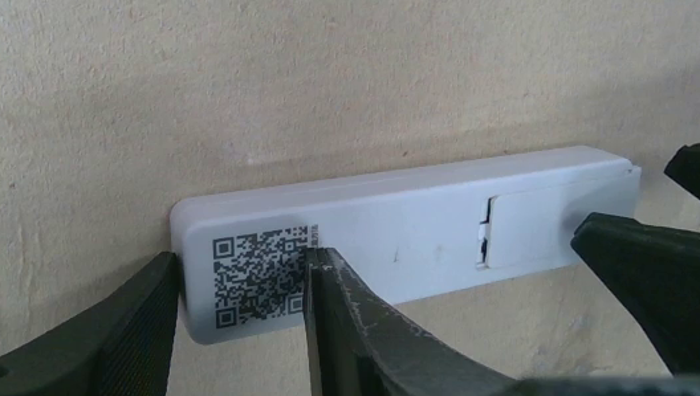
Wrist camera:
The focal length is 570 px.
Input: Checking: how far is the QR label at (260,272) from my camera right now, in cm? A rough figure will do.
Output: 14 centimeters
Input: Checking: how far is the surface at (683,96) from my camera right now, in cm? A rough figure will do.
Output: 23 centimeters
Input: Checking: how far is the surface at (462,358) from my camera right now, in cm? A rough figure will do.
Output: 9 centimeters
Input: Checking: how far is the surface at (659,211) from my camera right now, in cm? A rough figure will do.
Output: 25 centimeters
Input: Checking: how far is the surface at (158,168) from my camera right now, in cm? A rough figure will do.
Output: 14 centimeters
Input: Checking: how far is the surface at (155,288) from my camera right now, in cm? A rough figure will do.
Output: 11 centimeters
